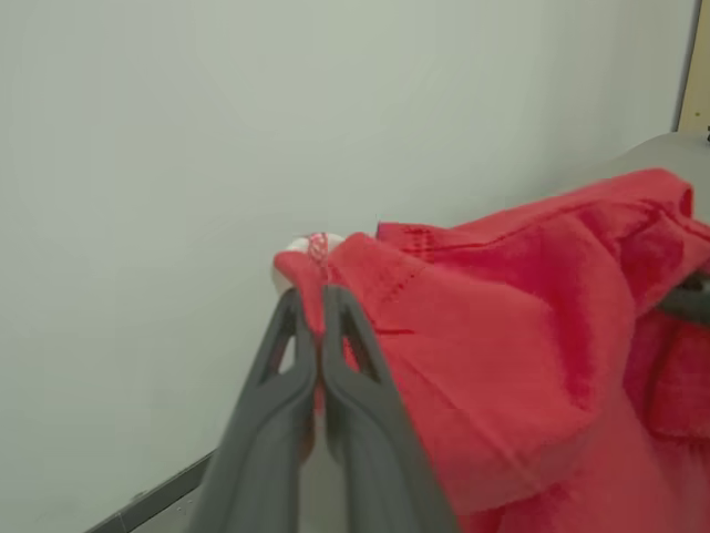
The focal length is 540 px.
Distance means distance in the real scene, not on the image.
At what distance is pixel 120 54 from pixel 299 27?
26.4 cm

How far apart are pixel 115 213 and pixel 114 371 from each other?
8.79 inches

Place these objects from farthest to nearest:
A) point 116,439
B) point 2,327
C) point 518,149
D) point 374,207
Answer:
1. point 518,149
2. point 374,207
3. point 116,439
4. point 2,327

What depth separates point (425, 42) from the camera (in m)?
0.945

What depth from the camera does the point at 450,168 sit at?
1.099 meters

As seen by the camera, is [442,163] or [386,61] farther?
[442,163]

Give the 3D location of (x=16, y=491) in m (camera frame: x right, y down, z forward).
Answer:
(-0.447, 0.298, 0.675)

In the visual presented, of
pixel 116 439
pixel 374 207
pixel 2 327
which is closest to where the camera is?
pixel 2 327

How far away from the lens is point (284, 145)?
810 mm

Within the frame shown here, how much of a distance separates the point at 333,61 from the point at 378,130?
15.3 cm

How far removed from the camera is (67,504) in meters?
0.732

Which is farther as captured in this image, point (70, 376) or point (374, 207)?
point (374, 207)

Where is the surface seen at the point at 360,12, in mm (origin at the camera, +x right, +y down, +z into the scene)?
(8, -391, 824)

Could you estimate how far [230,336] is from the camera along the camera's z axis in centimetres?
84.5

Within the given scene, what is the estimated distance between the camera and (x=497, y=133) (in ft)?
3.863

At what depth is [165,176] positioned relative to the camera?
2.291ft

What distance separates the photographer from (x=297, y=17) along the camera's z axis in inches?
29.67

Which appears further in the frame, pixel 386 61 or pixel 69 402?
pixel 386 61

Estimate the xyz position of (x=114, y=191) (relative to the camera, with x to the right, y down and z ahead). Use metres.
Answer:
(-0.302, -0.095, 0.657)

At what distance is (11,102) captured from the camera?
0.554 m

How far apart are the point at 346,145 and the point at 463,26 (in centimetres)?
34.0

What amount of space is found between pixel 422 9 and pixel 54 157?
63.7cm

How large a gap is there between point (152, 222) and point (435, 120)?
575 mm
